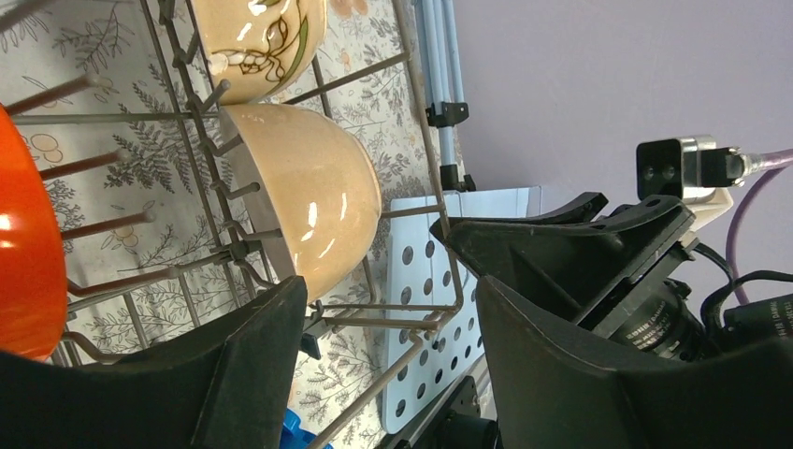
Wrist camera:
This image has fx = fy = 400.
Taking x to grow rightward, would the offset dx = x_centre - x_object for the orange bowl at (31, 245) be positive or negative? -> Positive
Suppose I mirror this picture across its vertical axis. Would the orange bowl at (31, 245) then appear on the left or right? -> Right
